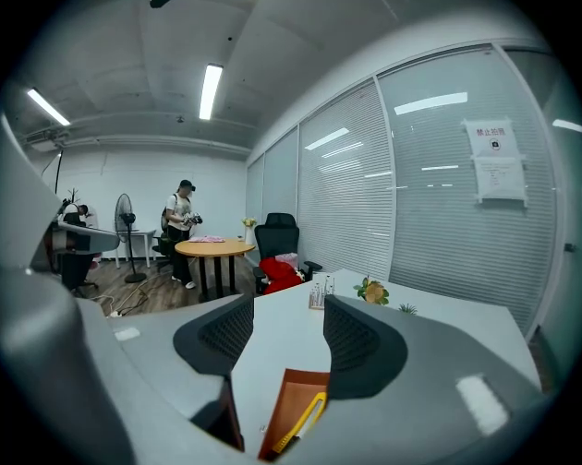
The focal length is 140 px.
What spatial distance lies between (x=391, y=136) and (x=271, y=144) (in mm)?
1902

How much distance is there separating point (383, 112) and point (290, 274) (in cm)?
151.8

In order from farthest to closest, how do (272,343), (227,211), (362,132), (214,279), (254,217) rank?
(227,211) > (254,217) > (214,279) > (362,132) > (272,343)

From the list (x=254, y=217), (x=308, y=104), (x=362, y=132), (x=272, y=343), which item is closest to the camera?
(x=272, y=343)

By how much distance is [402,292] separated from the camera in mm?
542

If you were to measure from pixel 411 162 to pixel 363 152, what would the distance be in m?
0.38

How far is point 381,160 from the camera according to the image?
815 mm

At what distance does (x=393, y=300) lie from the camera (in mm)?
492

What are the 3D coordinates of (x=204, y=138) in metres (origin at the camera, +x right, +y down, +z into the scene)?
(-2.123, -2.284, 2.716)

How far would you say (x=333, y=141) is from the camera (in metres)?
1.15

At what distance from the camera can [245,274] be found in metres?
2.48

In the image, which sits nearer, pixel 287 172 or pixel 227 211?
pixel 287 172

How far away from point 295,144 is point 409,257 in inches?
67.88

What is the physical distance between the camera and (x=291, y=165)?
1.70m

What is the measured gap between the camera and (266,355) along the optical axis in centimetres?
28.2

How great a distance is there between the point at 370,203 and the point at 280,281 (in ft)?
3.09

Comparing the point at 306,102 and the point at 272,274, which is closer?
the point at 272,274

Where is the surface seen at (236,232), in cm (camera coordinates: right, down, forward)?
(-132.2, 1.4, 324.3)

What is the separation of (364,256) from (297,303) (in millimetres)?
699

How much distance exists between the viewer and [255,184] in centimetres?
272.9

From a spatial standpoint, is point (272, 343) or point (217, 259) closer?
point (272, 343)

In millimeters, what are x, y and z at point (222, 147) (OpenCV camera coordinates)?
(-1506, -1856, 2586)

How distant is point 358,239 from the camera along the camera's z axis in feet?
3.33
